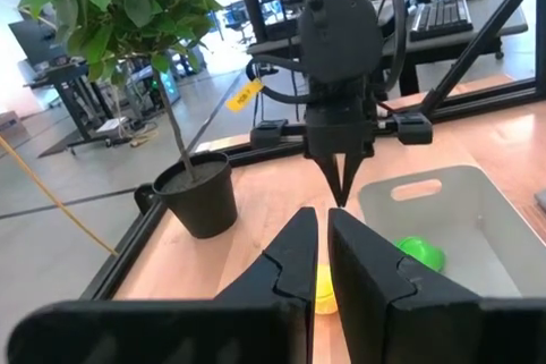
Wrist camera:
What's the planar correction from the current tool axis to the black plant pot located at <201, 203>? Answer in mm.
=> 139 mm to the left; 176 mm down
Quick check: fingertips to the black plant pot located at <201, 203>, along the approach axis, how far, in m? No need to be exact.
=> 0.37 m
